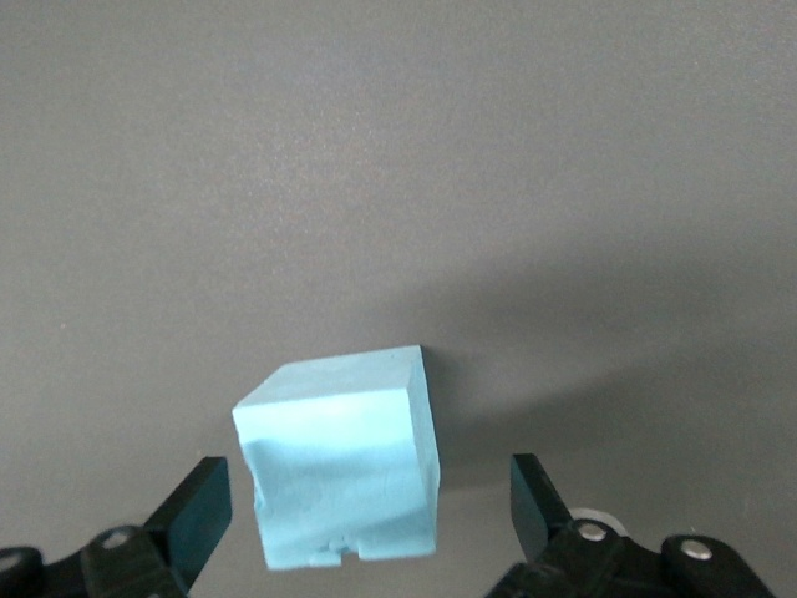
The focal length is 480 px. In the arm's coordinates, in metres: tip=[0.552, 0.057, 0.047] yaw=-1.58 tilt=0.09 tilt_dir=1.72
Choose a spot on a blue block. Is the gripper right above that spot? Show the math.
Blue block: pixel (343, 466)
Where the gripper would land: (372, 486)
Gap right in the picture: about -0.006 m
Gap up in the picture: about 0.015 m
Picture right, in the arm's axes = (cos(yaw), sin(yaw)) = (cos(-1.58), sin(-1.58)) = (-0.009, -1.000)
Picture up, in the arm's axes = (-sin(yaw), cos(yaw)) = (1.000, -0.009)
Move = gap right * picture right + gap up * picture up = -0.006 * (-0.009, -1.000) + 0.015 * (1.000, -0.009) = (0.015, 0.006) m
Target = tip + move = (0.552, 0.057) + (0.015, 0.006) = (0.567, 0.063) m
Length of the move = sqrt(0.015^2 + 0.006^2) = 0.016 m
Lined up (within 0.02 m)? 0.016 < 0.02, so yes
